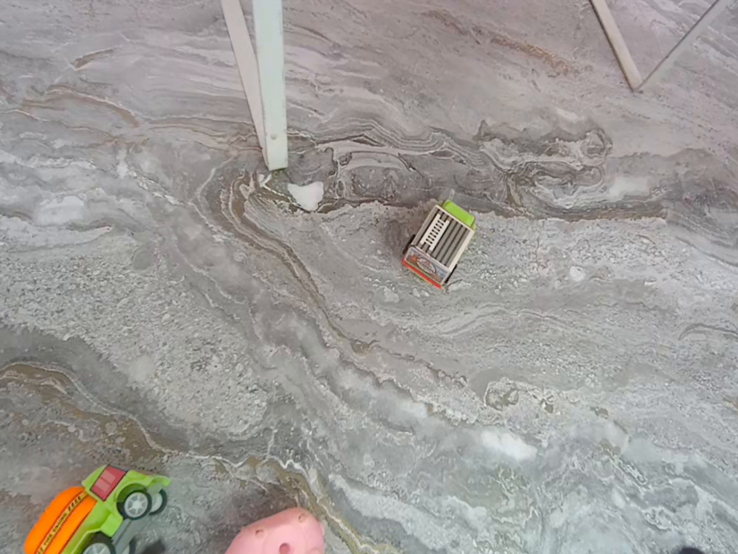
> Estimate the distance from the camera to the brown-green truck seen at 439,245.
28.1 cm
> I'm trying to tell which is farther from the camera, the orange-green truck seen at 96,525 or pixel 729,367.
pixel 729,367
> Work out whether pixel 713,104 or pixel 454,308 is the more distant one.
pixel 713,104
